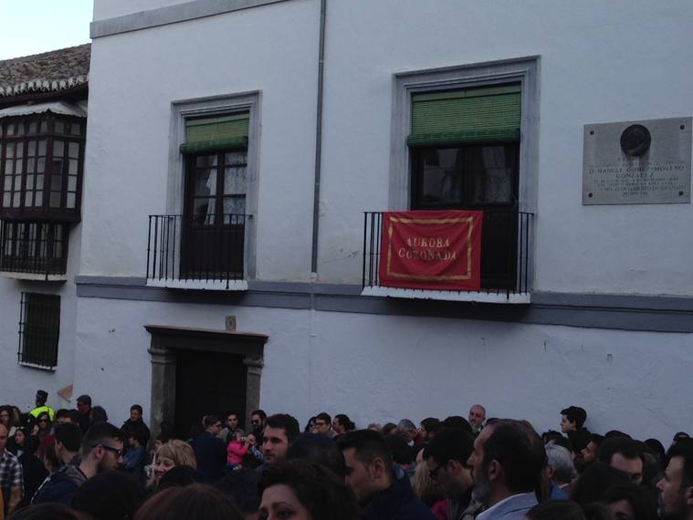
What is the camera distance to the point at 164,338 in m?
14.2

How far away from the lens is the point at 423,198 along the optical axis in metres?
11.8

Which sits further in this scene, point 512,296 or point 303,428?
point 303,428

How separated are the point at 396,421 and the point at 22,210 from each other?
301 inches

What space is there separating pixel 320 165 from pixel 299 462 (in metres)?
9.06

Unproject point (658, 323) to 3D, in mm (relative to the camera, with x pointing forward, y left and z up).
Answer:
(9836, -2925, -593)

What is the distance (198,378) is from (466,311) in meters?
4.46

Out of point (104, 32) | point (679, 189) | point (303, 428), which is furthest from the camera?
point (104, 32)

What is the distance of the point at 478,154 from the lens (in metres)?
11.3

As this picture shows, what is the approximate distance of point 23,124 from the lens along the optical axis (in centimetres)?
1663

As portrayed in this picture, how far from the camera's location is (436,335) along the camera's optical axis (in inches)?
448

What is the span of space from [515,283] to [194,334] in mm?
4847

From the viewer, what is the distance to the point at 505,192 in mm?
11098

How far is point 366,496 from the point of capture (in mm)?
4796

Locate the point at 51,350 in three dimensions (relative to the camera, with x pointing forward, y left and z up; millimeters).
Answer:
(16689, 4672, -1435)

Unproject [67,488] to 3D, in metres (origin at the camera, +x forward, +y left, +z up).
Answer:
(5.30, 1.40, -1.14)

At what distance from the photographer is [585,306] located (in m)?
10.3

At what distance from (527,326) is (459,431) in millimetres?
5265

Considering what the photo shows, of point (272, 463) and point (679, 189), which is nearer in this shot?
point (272, 463)

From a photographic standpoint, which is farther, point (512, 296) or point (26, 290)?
point (26, 290)

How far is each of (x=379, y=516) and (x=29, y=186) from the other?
42.3 feet

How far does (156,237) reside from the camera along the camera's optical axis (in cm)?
1411

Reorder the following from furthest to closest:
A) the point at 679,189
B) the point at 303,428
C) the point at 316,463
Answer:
1. the point at 303,428
2. the point at 679,189
3. the point at 316,463
